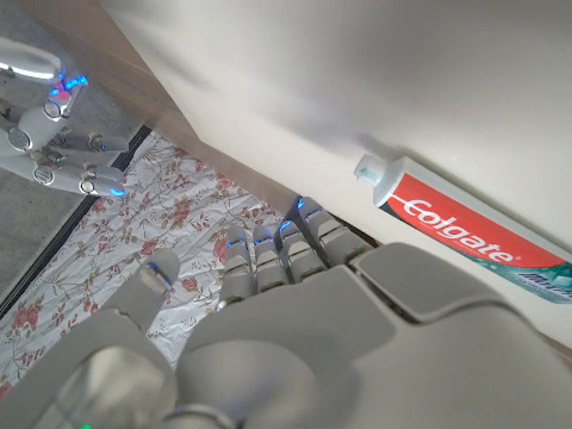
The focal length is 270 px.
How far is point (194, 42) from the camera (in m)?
0.244
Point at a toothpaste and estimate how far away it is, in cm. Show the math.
Position in the image: (485, 243)
Edge pixels: (486, 267), (514, 220)
Apparent size = √((514 − 486)² + (267 − 220)²) = 55 px
Real size ≈ 3.5 cm
Distance from the camera = focal length × real size / apparent size = 270 × 3.5 / 55 = 17.2 cm
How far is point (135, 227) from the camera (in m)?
0.822
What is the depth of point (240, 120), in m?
0.325
